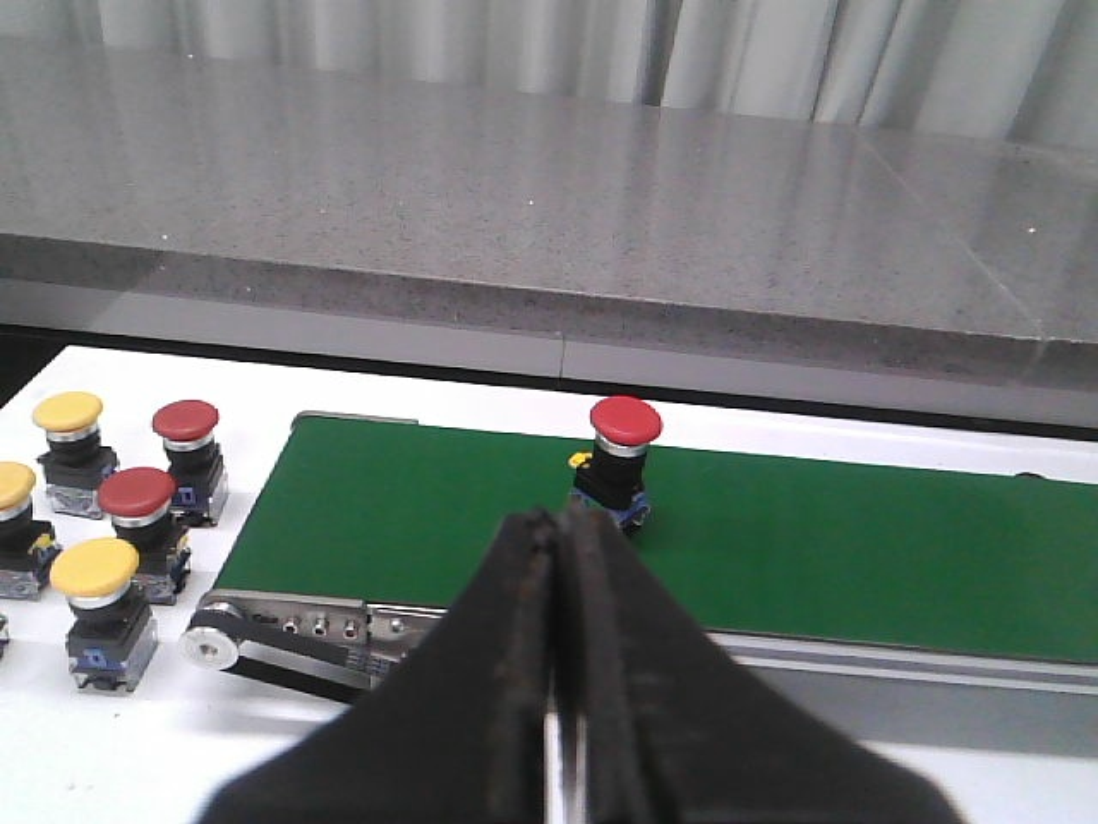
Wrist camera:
Should I tell a person facing the camera to turn to their right from the red button at (623, 419) to find the green conveyor belt at (951, 562)? Answer: No
In the camera image, which way should you move to go from the yellow button at (93, 567) toward the green conveyor belt at (951, 562), right or left? Answer: Right
If a robot told to pick up whichever of the red button at (623, 419) or the yellow button at (93, 567) is on the right grabbed the wrong one, which did it grab? Answer: The yellow button
